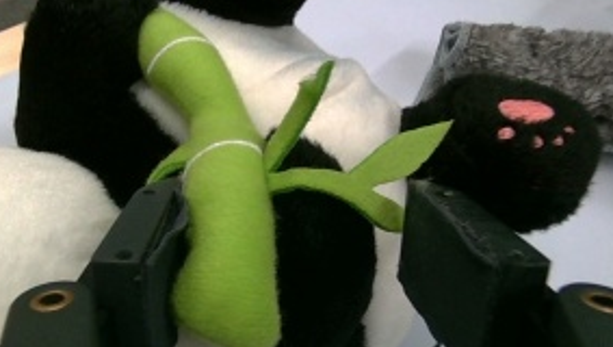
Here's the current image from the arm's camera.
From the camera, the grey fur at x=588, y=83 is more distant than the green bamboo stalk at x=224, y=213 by 198mm.
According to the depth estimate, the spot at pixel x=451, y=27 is 292mm from the camera.
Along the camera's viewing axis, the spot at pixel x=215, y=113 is 109mm out.
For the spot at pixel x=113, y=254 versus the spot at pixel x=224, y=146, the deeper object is the spot at pixel x=224, y=146.
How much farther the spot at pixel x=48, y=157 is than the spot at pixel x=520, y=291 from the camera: 36mm.
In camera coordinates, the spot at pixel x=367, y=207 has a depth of 95mm.
